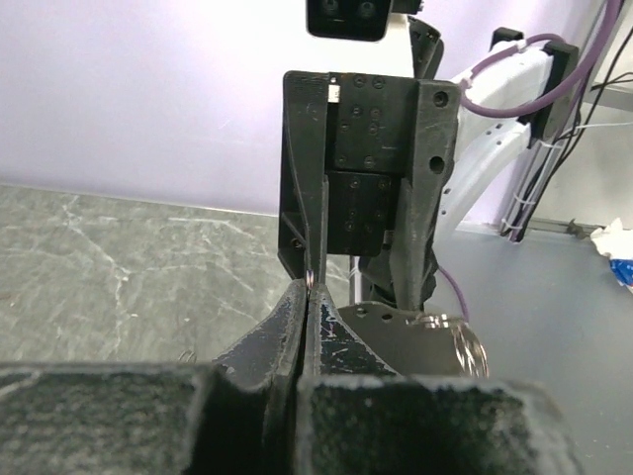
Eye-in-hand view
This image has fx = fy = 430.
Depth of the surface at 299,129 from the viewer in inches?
roughly 7.8 inches

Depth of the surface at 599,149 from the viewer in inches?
roughly 31.3 inches

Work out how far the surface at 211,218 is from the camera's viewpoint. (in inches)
roughly 29.3 inches

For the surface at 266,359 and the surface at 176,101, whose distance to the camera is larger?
the surface at 176,101

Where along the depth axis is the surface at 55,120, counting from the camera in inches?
roughly 29.3 inches

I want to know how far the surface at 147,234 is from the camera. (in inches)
roughly 27.3 inches

